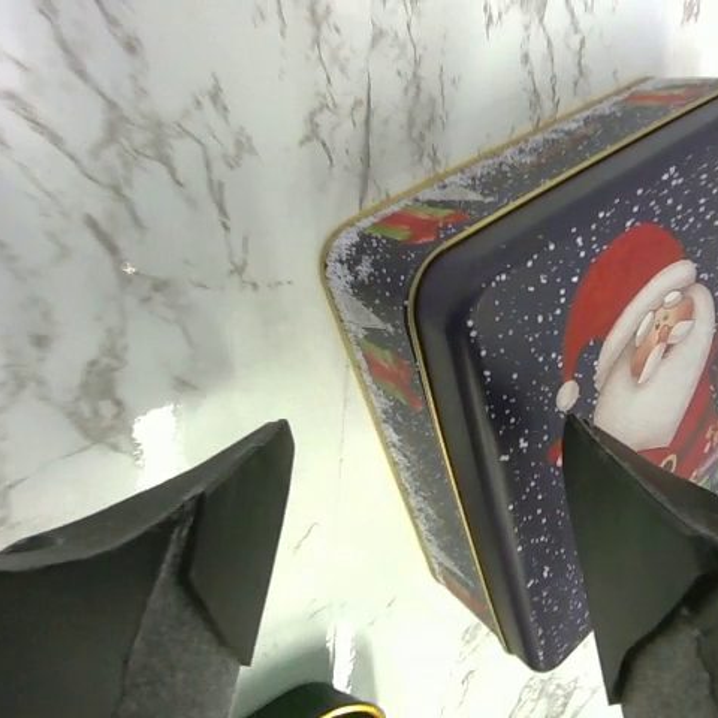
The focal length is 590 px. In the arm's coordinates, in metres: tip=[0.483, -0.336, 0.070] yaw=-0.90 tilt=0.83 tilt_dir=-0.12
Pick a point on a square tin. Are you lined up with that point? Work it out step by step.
Square tin: at (593, 269)
Where the gripper would land if lowered vertically: (329, 380)
Error right in the image ≈ 0.042 m
Error up in the image ≈ 0.040 m
Image right, in the arm's axes = (cos(yaw), sin(yaw)) = (cos(-0.90), sin(-0.90)) = (0.622, -0.783)
Image up, in the arm's axes = (-sin(yaw), cos(yaw)) = (0.783, 0.622)
Move = error right * image right + error up * image up = 0.042 * (0.622, -0.783) + 0.040 * (0.783, 0.622) = (0.057, -0.008) m
Goal = tip + move = (0.483, -0.336) + (0.057, -0.008) = (0.540, -0.344) m
Distance to move = sqrt(0.057^2 + (-0.008)^2) = 0.058 m
Lined up (within 0.02 m)? 0.058 >= 0.02, so no
